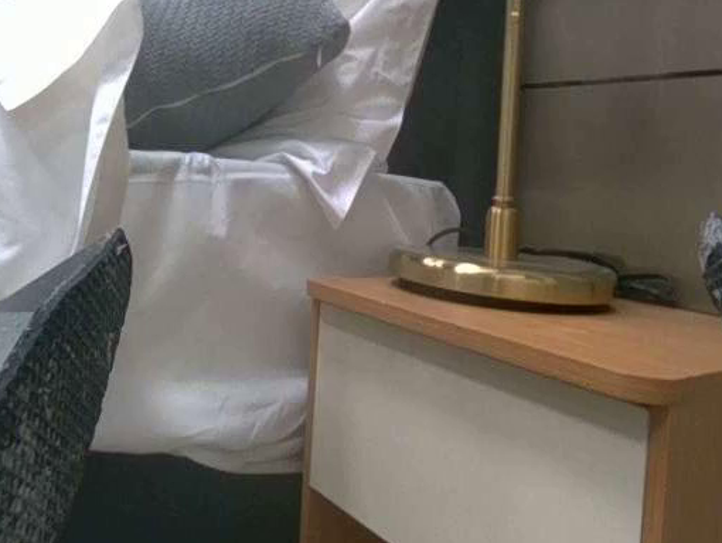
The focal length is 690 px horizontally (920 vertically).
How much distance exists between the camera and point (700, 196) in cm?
64.7

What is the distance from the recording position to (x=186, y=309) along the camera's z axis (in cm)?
62.4

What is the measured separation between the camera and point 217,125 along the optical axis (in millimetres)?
700

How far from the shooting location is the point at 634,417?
0.40 m

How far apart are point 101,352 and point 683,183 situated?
0.65 m

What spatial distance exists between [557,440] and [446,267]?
18.0 cm

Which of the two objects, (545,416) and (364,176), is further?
(364,176)

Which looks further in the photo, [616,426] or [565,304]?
[565,304]

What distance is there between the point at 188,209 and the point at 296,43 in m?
0.17

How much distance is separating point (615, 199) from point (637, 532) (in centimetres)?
37.7

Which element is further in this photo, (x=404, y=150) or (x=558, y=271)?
(x=404, y=150)

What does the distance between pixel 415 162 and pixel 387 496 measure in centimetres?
34.4

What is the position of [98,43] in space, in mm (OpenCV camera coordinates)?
(-192, -125, 495)

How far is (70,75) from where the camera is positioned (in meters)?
0.49

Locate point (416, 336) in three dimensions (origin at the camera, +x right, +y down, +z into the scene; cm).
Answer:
(4.4, 3.8, 54.8)

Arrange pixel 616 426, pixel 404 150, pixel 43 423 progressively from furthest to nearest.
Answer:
pixel 404 150, pixel 616 426, pixel 43 423

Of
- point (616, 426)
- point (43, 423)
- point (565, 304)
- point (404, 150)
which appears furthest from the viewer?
point (404, 150)

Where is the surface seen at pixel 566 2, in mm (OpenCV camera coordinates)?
(228, -225, 756)

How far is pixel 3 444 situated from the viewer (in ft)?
0.30

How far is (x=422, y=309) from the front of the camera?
0.56 meters

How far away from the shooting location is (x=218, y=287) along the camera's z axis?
2.097 ft

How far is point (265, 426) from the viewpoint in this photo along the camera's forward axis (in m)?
0.66

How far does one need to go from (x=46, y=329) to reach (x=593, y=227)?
708 millimetres
